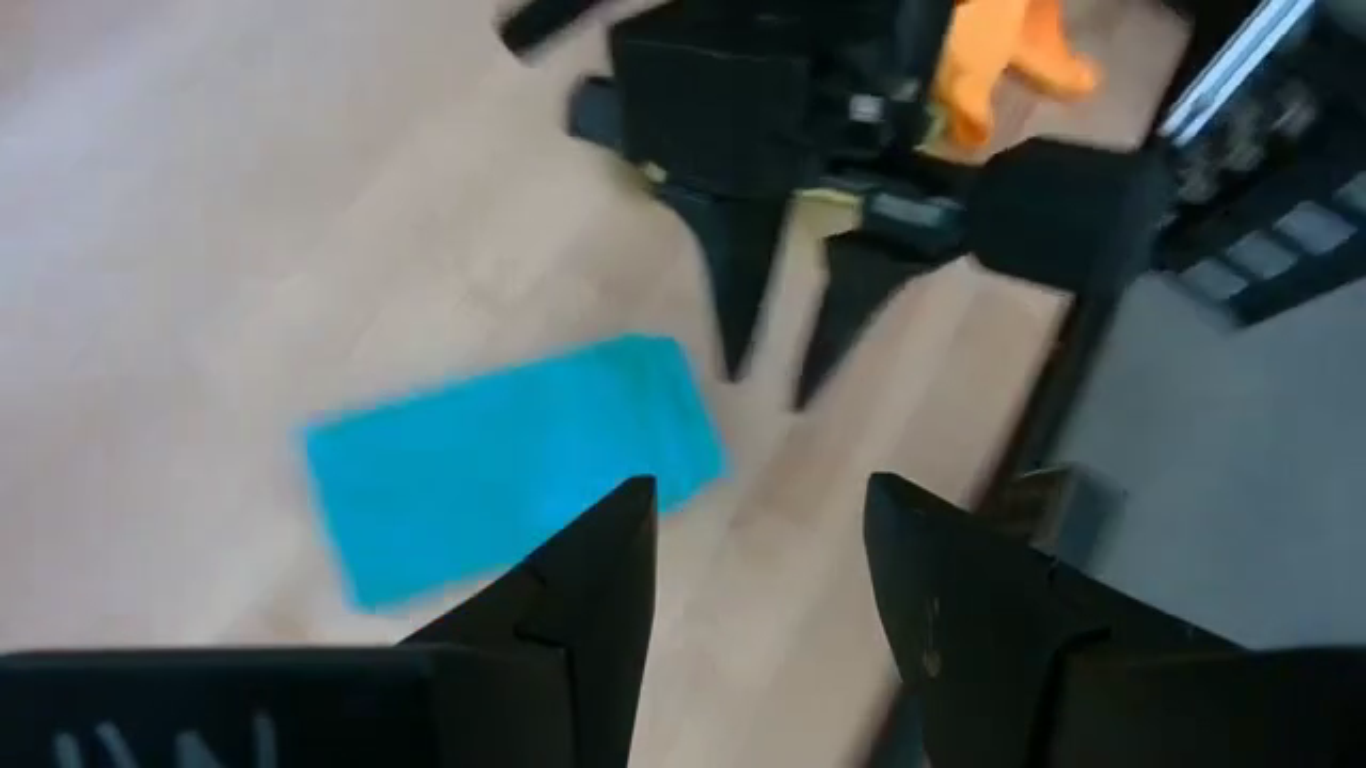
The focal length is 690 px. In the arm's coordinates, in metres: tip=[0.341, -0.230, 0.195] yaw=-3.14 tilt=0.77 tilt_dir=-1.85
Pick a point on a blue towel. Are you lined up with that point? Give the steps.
Blue towel: pixel (462, 470)
Going straight down, the gripper lands at: (595, 608)
Offset right in the picture: about -0.060 m
Offset up in the picture: about 0.055 m
Picture right, in the arm's axes = (cos(yaw), sin(yaw)) = (cos(-3.14), sin(-3.14)) = (-1.000, -0.002)
Picture up, in the arm's axes = (-sin(yaw), cos(yaw)) = (0.002, -1.000)
Move = offset right * picture right + offset up * picture up = -0.060 * (-1.000, -0.002) + 0.055 * (0.002, -1.000) = (0.060, -0.055) m
Goal = tip + move = (0.341, -0.230) + (0.060, -0.055) = (0.401, -0.285) m
Distance to move = sqrt(0.060^2 + (-0.055)^2) = 0.081 m
Lined up (within 0.02 m)? 0.081 >= 0.02, so no
